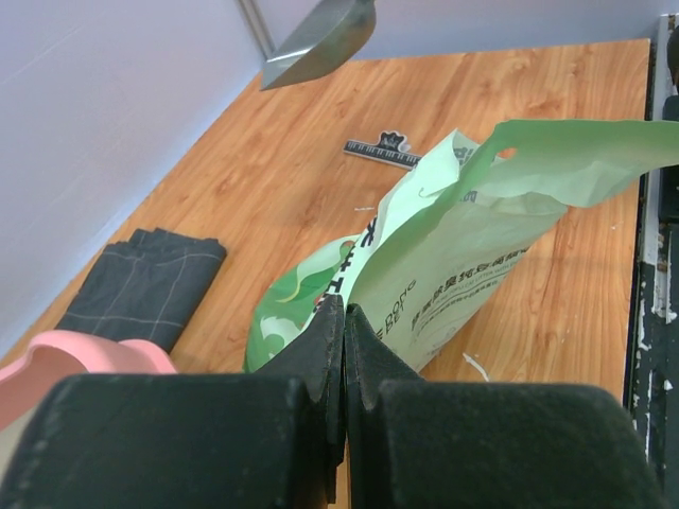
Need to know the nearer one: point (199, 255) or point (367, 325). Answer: point (367, 325)
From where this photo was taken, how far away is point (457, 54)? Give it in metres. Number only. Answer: 0.705
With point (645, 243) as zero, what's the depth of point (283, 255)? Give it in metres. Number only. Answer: 0.132
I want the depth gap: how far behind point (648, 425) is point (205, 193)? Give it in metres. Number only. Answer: 0.362
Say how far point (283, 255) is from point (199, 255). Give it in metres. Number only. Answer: 0.109
